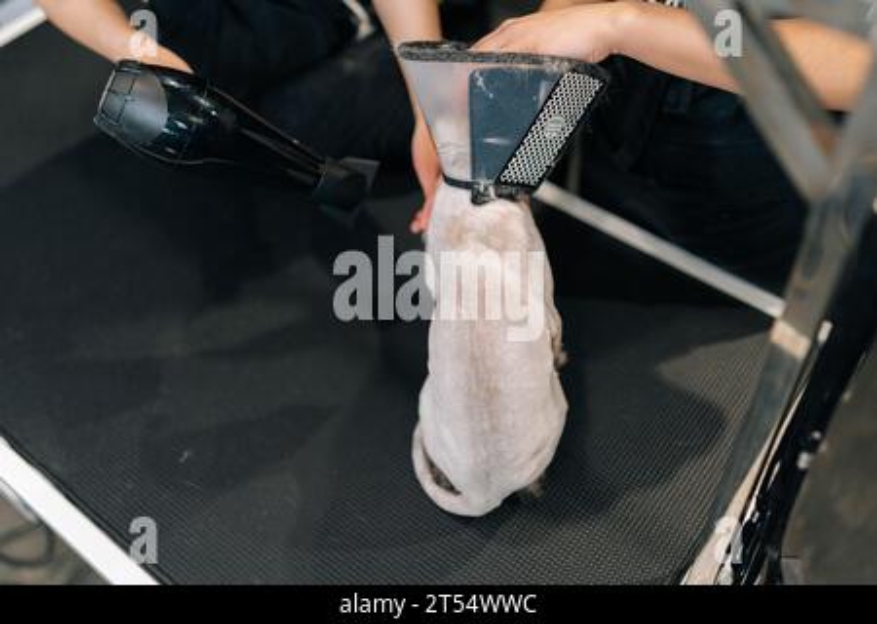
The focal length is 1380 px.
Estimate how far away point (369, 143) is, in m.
1.63
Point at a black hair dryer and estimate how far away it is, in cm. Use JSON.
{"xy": [221, 135], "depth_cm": 134.1}
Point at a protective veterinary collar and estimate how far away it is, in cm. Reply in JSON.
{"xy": [499, 114], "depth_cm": 110.9}
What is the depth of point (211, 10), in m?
1.52
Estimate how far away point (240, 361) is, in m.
1.48
